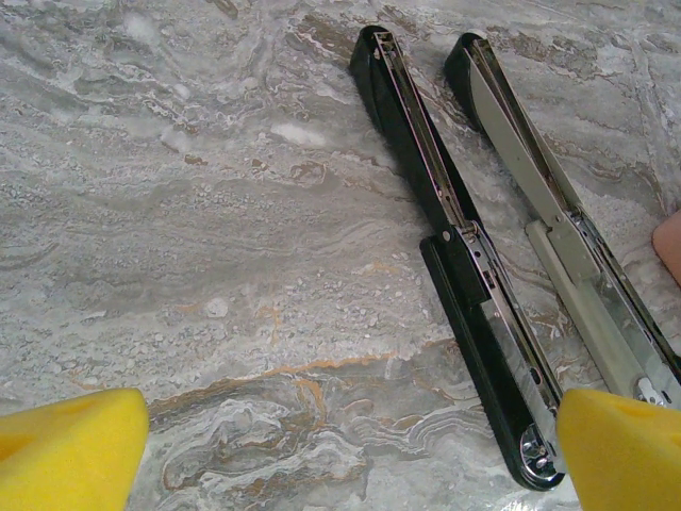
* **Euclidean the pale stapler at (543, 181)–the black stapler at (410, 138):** 3.6 inches
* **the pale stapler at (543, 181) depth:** 10.4 inches
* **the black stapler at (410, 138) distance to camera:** 9.6 inches
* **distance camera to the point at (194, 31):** 10.0 inches
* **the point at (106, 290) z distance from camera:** 7.7 inches
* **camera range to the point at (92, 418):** 3.0 inches
